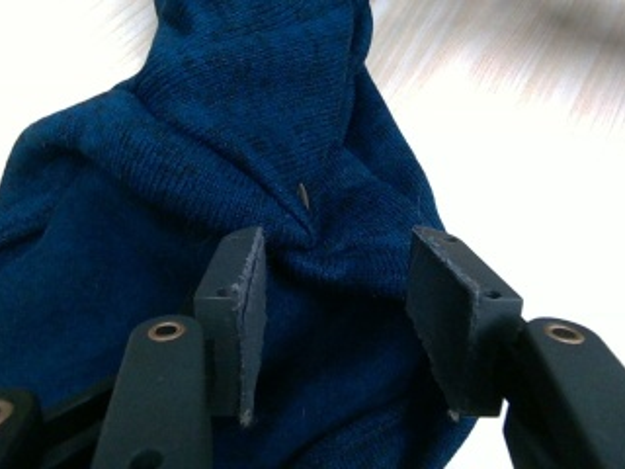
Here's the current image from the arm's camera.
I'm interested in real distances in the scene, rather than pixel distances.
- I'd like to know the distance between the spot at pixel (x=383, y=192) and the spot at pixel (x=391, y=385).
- 7.5 cm
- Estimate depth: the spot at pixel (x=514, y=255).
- 19.6 cm
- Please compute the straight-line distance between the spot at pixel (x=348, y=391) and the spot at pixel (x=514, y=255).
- 11.6 cm
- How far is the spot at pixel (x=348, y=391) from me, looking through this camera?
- 12.2 cm
